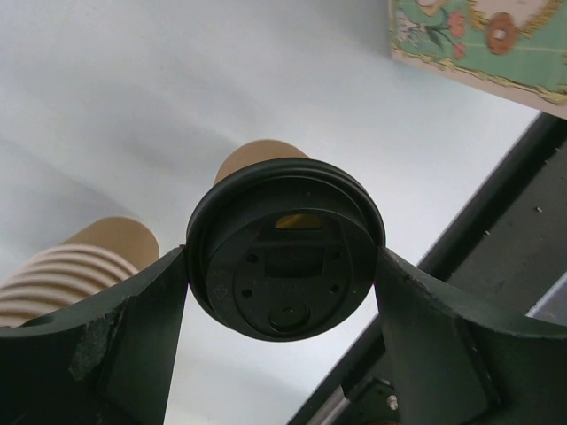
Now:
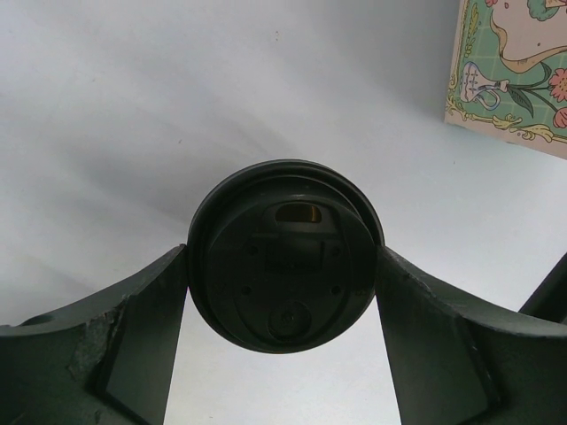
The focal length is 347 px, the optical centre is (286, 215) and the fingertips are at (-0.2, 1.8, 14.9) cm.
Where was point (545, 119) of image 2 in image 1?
[449, 53]
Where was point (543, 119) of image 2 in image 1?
[448, 53]
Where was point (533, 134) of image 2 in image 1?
[444, 65]
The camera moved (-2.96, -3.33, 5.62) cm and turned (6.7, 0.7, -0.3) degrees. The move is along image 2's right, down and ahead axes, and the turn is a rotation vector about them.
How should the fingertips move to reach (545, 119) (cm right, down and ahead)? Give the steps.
Match in image 1: (449, 53)
Lens distortion: small
Corrected for the turn = (449, 53) rotated by (-6.7, -0.7, 0.3) degrees = (437, 102)
Shift in x = 437 - 545 = -108 px
Pixels from centre = 437 - 286 = 151 px
Depth = (focal length × move right - pixels from centre × move ahead) / shift = (347 × (-2.96) - 151 × 5.62) / (-108) = (-1027.12 - 848.62) / (-108) = -1875.74 / (-108) = 17.4 cm
Right of the camera = (x - centre x) × depth / focal length = (545 - 286) × 17.4 / 347 = 13.0 cm
Down from the camera = (y - centre y) × depth / focal length = (119 - 215) × 17.4 / 347 = -4.8 cm
Offset = (right, down, depth) - fingertips = (13.0, -4.8, 17.4) - (-0.2, 1.8, 14.9) = (13.2, -6.6, 2.5) cm
Would closing now pinch that exact spot? no
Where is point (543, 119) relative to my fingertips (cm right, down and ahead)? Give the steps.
Match in image 1: (448, 53)
Lens distortion: small
Corrected for the turn = (448, 53) rotated by (-6.7, -0.7, 0.3) degrees = (436, 102)
Shift in x = 436 - 543 = -107 px
Pixels from centre = 436 - 286 = 150 px
Depth = (focal length × move right - pixels from centre × move ahead) / shift = (347 × (-2.96) - 150 × 5.62) / (-107) = (-1027.12 - 843) / (-107) = -1870.12 / (-107) = 17.5 cm
Right of the camera ≈ 13.1 cm
Down from the camera ≈ -4.9 cm
Offset = (right, down, depth) - fingertips = (13.1, -4.9, 17.5) - (-0.2, 1.8, 14.9) = (13.3, -6.7, 2.6) cm
Would closing now pinch that exact spot? no
